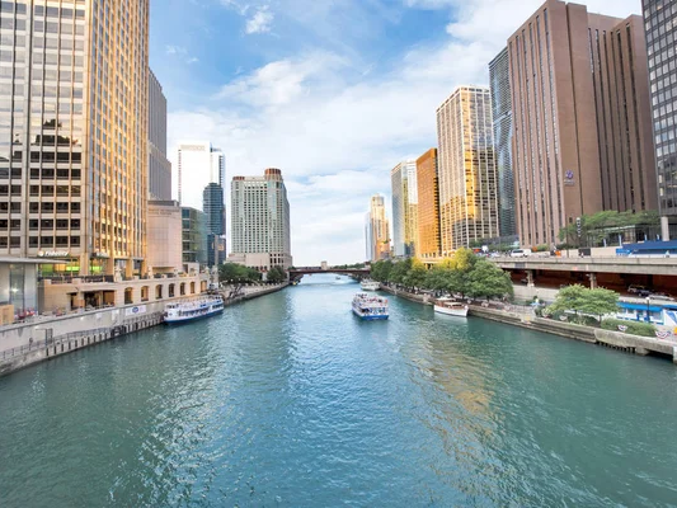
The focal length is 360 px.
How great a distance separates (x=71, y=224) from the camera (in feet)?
263

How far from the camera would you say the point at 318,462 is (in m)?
23.0

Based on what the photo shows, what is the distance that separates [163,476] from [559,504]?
73.4ft

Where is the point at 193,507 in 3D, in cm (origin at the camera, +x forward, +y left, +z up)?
(1897, 761, -1338)

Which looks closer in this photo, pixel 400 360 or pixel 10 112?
pixel 400 360

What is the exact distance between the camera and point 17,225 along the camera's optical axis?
258 feet

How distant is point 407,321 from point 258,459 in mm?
56272

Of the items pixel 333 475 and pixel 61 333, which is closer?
pixel 333 475

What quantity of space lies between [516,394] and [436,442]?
12.6m

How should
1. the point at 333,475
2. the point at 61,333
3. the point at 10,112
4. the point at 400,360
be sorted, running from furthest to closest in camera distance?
the point at 10,112
the point at 61,333
the point at 400,360
the point at 333,475

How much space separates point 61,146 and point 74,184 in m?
8.88

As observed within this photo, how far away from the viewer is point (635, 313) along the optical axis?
171 ft

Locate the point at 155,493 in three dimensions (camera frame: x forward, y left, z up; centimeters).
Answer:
(2024, 1023, -1345)

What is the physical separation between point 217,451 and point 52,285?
218 feet

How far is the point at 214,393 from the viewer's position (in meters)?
35.8

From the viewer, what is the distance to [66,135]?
8085cm

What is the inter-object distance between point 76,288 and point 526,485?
81.9 meters

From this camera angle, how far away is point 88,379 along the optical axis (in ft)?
134

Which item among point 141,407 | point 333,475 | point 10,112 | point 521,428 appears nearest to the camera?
point 333,475

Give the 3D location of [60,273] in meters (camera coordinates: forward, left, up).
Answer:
(79.16, 60.52, -4.31)

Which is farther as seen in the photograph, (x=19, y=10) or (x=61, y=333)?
(x=19, y=10)

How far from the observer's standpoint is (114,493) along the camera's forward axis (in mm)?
20316

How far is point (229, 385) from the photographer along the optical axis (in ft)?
125
